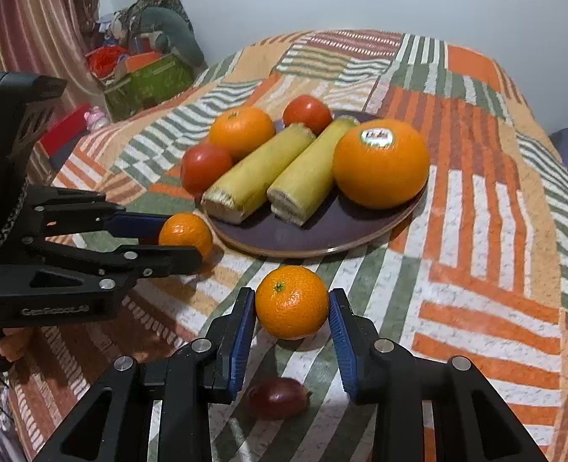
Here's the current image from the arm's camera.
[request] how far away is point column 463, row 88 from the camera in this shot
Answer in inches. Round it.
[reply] 11 in
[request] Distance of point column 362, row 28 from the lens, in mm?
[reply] 910 mm
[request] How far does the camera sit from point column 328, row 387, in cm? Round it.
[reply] 11 cm
